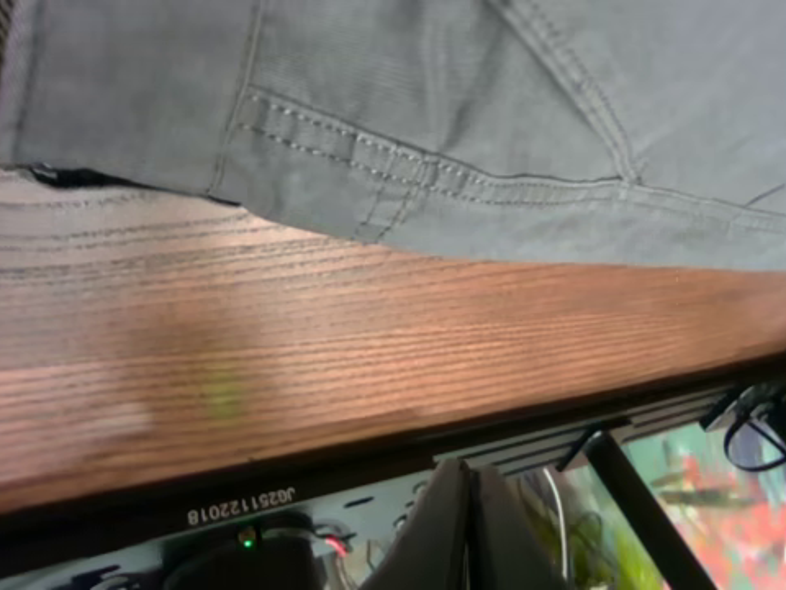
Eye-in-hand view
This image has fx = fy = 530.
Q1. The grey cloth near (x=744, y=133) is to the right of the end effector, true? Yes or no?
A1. yes

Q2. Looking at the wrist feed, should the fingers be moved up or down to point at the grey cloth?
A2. up

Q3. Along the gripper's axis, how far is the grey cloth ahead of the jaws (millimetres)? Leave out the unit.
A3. 175

